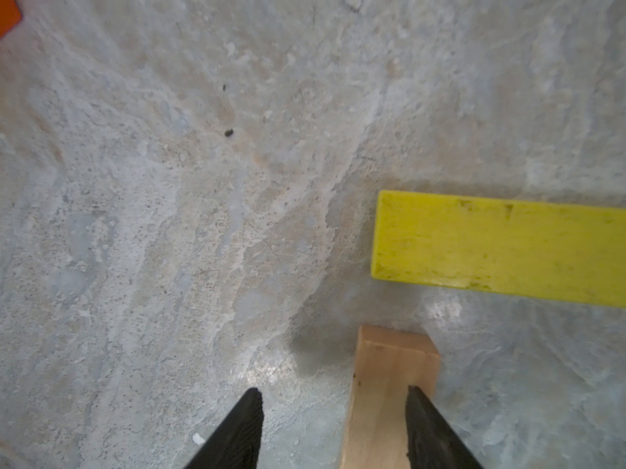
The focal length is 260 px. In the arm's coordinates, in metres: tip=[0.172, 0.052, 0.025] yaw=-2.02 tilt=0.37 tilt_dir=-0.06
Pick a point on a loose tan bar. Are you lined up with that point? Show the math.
Loose tan bar: at (387, 365)
Where the gripper would land: (338, 366)
Offset right in the image ≈ 0.020 m
Offset up in the image ≈ 0.010 m
Image right, in the arm's axes = (cos(yaw), sin(yaw)) = (cos(-2.02), sin(-2.02)) = (-0.434, -0.901)
Image up, in the arm's axes = (-sin(yaw), cos(yaw)) = (0.901, -0.434)
Move = offset right × image right + offset up × image up = 0.020 × (-0.434, -0.901) + 0.010 × (0.901, -0.434) = (0.000, -0.022) m
Target = tip + move = (0.172, 0.052) + (0.000, -0.022) = (0.172, 0.030) m
Distance to move = √(0.000² + (-0.022)²) = 0.022 m
Lined up (within 0.02 m)? 0.022 ≥ 0.02, so no
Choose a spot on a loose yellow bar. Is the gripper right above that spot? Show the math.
Loose yellow bar: at (527, 247)
Where the gripper would land: (338, 366)
Offset right in the image ≈ 0.064 m
Offset up in the image ≈ 0.052 m
Image right, in the arm's axes = (cos(yaw), sin(yaw)) = (cos(-2.02), sin(-2.02)) = (-0.434, -0.901)
Image up, in the arm's axes = (-sin(yaw), cos(yaw)) = (0.901, -0.434)
Move = offset right × image right + offset up × image up = 0.064 × (-0.434, -0.901) + 0.052 × (0.901, -0.434) = (0.019, -0.080) m
Target = tip + move = (0.172, 0.052) + (0.019, -0.080) = (0.191, -0.028) m
Distance to move = √(0.019² + (-0.080)²) = 0.082 m
Lined up (within 0.02 m)? 0.082 ≥ 0.02, so no
